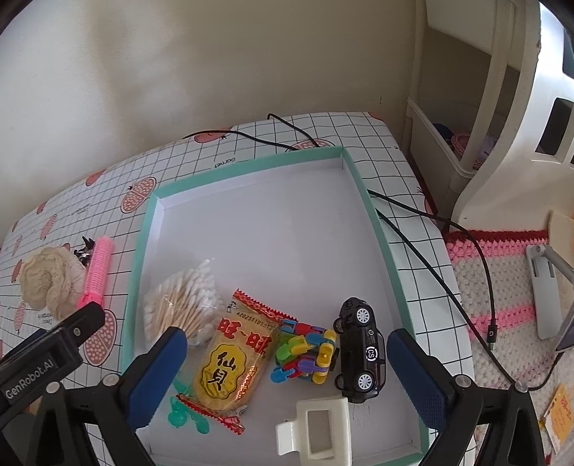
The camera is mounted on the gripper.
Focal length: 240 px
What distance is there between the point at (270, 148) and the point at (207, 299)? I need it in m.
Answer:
That's roughly 0.22 m.
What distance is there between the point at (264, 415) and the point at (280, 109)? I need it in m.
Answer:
That's roughly 0.46 m.
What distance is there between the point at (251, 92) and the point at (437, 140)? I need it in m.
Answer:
That's roughly 0.32 m.
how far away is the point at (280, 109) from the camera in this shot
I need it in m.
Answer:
Approximately 0.41 m.
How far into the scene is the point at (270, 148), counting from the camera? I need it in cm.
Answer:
Approximately 32 cm.
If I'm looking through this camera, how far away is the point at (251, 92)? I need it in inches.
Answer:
The point at (251, 92) sits about 15 in away.
